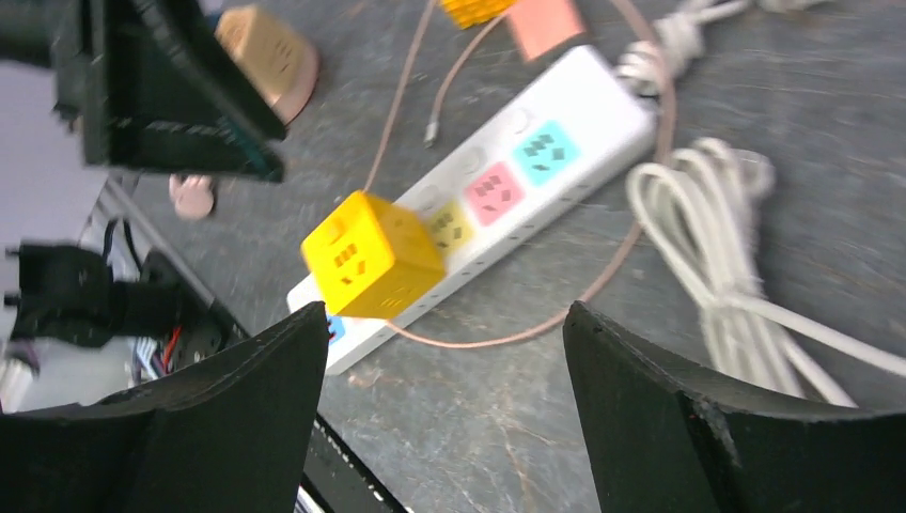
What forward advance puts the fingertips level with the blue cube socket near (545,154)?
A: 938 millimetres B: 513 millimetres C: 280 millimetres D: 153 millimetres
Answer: D
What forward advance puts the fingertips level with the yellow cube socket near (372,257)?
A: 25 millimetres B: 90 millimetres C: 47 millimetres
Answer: B
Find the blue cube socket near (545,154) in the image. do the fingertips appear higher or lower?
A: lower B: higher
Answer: A
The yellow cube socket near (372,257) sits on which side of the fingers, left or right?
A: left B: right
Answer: A
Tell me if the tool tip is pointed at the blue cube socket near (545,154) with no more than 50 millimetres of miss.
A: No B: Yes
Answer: A
